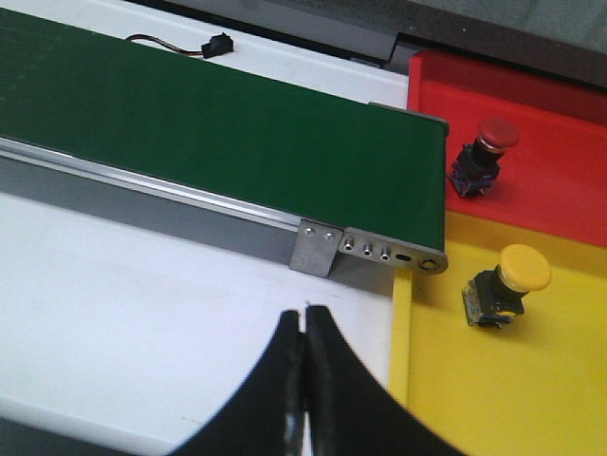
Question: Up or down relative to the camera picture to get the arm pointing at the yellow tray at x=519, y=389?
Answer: Head down to aim at the yellow tray.

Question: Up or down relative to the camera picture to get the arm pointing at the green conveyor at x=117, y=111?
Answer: Head up to aim at the green conveyor.

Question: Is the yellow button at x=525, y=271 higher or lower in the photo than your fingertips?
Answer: The yellow button at x=525, y=271 is higher in the photo.

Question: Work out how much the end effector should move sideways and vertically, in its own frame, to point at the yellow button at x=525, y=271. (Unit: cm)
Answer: You'd move 15.9 cm to the right and 8.2 cm down.

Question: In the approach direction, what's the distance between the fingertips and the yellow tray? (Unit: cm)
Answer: Around 18.8 cm to go.

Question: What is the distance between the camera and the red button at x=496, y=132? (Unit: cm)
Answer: Roughly 42.3 cm.

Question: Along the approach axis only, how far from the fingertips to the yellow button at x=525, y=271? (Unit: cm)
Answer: I'd say 19.9 cm.

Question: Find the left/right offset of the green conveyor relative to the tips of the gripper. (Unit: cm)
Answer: Probably 15.1 cm to the left.

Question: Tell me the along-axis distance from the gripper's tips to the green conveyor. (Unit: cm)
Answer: It's 29.1 cm.

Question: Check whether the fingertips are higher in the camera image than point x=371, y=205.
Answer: No.

